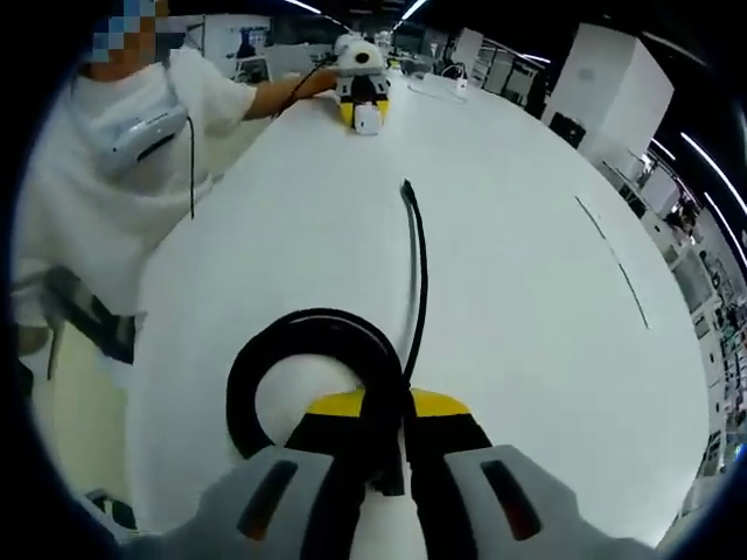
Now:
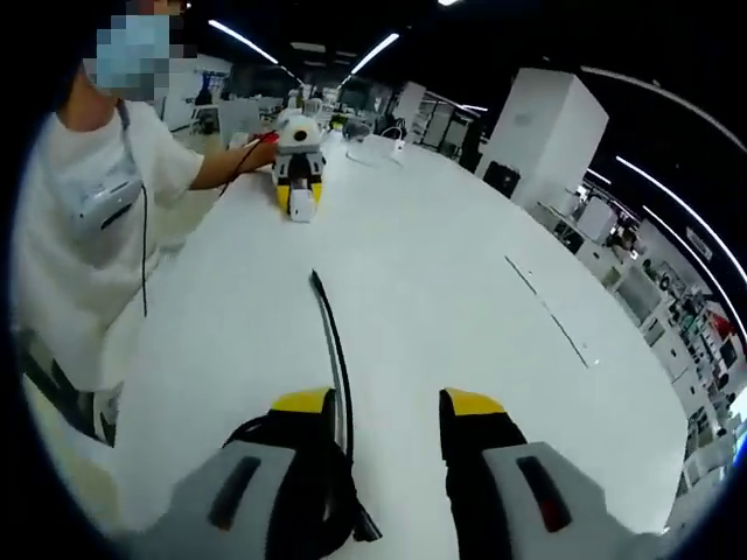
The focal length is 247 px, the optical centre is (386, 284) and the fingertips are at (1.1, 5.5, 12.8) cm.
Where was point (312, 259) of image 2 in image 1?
[381, 168]
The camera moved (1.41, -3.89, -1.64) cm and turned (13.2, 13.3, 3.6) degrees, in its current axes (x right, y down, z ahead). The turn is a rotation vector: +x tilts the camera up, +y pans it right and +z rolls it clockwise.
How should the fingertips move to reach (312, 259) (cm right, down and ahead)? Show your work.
Match in image 1: (381, 168)
Lens distortion: too large to triangulate
Depth ≈ 29.0 cm
Right of the camera ≈ -9.1 cm
Down from the camera ≈ -3.0 cm
From the fingertips = (right, down, depth) - fingertips = (-9.1, -3.0, 29.0) - (1.1, 5.5, 12.8) = (-10.2, -8.5, 16.2) cm
Between the fingers? no
